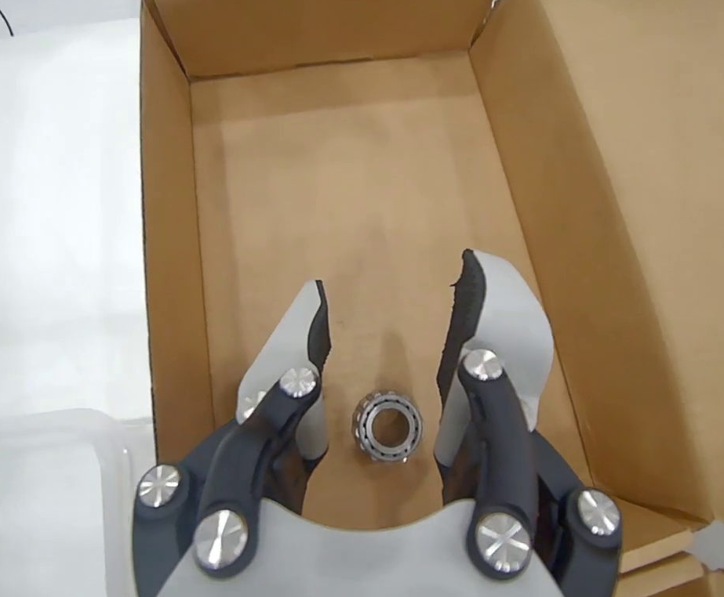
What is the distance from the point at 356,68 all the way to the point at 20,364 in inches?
10.78

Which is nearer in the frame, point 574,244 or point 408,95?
point 574,244

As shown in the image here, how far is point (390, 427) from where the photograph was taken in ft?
0.65

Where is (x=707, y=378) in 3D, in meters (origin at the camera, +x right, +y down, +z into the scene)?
(0.146, 0.035, 0.146)

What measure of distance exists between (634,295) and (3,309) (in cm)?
33.8

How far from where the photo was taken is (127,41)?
0.26m

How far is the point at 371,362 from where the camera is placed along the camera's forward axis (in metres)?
0.21

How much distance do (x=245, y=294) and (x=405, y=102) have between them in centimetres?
16.3

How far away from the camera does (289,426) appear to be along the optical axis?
3.21 inches

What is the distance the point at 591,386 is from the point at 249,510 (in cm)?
18.5

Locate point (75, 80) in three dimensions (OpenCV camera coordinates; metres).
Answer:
(-0.199, -0.151, 0.251)

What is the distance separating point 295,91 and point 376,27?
6.6 centimetres

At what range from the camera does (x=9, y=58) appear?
0.835ft

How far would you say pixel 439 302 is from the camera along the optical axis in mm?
217

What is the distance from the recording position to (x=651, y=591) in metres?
0.13

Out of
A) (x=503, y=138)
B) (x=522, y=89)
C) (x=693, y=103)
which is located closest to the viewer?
(x=693, y=103)

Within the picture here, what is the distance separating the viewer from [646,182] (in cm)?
16.4

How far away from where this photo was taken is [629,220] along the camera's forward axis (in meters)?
0.16

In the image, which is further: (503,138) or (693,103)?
(503,138)

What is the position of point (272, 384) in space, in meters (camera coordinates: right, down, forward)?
(-0.021, 0.020, 0.090)

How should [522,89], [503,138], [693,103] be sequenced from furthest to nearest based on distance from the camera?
[503,138] → [522,89] → [693,103]

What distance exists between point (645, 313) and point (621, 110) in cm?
10.2

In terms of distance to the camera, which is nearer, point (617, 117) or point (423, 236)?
point (617, 117)
